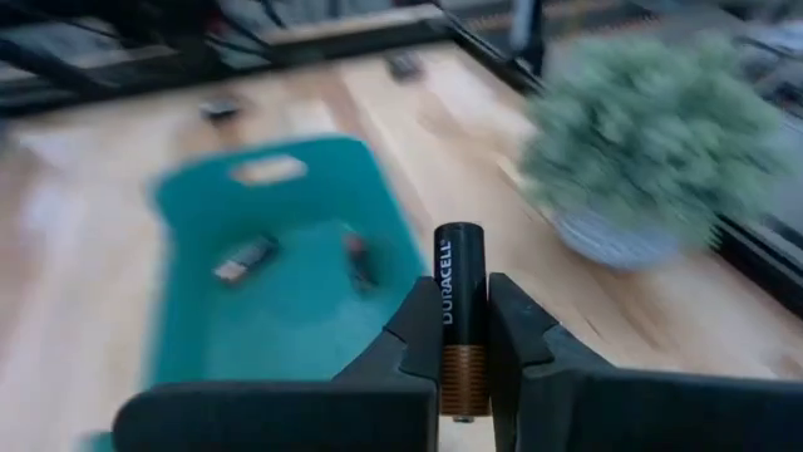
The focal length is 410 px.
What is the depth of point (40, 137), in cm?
46.2
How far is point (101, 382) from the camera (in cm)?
24.6
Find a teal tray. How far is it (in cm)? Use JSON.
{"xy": [188, 200], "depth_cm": 27.5}
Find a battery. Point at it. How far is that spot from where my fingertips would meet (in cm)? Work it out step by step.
Where the fingertips would meet: pixel (446, 297), depth ≈ 10.9 cm
Battery: pixel (458, 313), depth ≈ 9.5 cm
Ahead = object depth − fingertip depth = 9.5 − 10.9 = -1.4 cm
Right of the fingertips ≈ 0.2 cm
Down from the fingertips ≈ 0.1 cm
Distance = √(ahead² + right² + down²) = √((-1.4)² + 0.2² + 0.1²) = 1.4 cm
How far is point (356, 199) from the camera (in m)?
0.31
